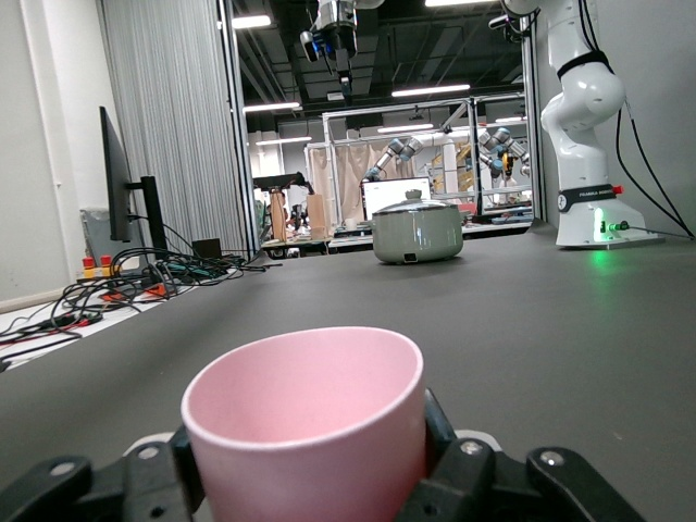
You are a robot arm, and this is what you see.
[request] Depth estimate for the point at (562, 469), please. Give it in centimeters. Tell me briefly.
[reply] I'd say 10.2 cm.
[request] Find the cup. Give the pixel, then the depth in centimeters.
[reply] (306, 418), 16.0 cm
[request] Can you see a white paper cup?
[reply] Nope
